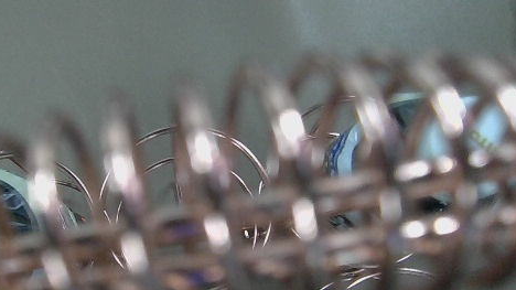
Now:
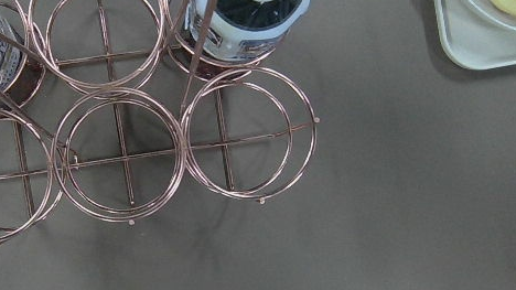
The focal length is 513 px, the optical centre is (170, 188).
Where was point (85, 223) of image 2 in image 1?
out of view
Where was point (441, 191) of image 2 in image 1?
out of view
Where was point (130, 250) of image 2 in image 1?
out of view
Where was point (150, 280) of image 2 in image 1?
out of view
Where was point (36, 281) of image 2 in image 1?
out of view
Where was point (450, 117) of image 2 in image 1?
out of view
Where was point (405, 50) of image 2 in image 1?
out of view
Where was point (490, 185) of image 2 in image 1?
out of view
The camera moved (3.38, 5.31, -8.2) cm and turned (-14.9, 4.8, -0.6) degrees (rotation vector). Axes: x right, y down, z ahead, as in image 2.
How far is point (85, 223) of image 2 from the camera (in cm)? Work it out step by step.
In image 1: out of view, so can't triangulate
Depth ≈ 44.4 cm
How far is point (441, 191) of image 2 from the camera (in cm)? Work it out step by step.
In image 1: out of view, so can't triangulate
Depth ≈ 46.0 cm
